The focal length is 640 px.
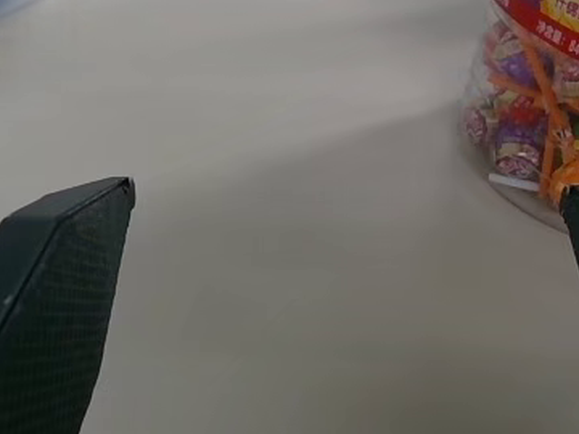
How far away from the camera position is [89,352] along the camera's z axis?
0.273 feet

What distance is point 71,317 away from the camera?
0.250ft

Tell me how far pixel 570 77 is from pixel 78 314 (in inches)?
6.97

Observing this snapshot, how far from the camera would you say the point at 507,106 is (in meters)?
0.236

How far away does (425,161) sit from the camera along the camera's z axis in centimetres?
26.9

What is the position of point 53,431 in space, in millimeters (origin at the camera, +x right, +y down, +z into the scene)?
(-26, 24, 73)

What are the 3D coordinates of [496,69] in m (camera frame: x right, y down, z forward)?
(0.078, -0.056, 0.237)

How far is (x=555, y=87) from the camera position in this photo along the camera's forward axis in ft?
0.685

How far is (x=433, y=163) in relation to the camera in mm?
269

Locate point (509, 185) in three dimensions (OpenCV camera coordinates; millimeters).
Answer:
(85, -12, 247)

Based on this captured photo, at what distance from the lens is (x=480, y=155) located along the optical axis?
262 mm

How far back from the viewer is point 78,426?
3.18 inches

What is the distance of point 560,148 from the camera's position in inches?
8.70
